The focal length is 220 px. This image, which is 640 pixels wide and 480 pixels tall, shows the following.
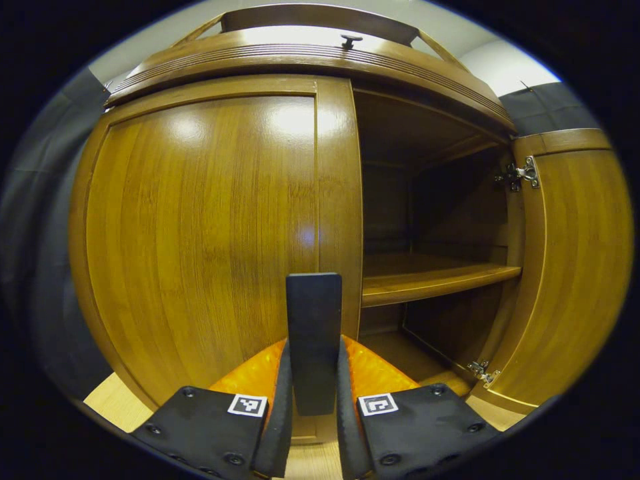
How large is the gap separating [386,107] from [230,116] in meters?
0.17

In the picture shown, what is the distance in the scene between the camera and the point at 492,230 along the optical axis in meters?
0.27

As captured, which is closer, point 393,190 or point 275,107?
point 275,107

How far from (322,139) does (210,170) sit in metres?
0.09

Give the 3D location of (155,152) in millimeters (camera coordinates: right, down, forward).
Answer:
(-132, -82, 120)

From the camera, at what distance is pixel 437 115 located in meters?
0.19

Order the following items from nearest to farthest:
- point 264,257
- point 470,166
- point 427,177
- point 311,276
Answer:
point 311,276 < point 264,257 < point 470,166 < point 427,177

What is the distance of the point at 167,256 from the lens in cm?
13.1

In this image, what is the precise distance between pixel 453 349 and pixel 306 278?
1.436ft

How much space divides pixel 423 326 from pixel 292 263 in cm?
46.7

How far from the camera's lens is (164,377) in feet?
0.43

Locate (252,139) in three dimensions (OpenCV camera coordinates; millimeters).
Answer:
(-49, -86, 137)

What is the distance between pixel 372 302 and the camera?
0.563 feet

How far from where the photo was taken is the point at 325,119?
14.4cm

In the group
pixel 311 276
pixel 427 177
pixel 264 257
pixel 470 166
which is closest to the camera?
pixel 311 276

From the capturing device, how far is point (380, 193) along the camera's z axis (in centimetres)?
50.5

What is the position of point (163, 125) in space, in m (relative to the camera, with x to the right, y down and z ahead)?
(-0.130, -0.111, 0.118)

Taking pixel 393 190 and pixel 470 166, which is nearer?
pixel 470 166

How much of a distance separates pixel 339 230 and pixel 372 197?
0.38m

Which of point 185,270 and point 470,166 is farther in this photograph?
point 470,166

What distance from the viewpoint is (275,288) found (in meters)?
0.15

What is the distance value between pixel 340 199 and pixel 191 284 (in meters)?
0.13

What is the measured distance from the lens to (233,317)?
0.467 ft
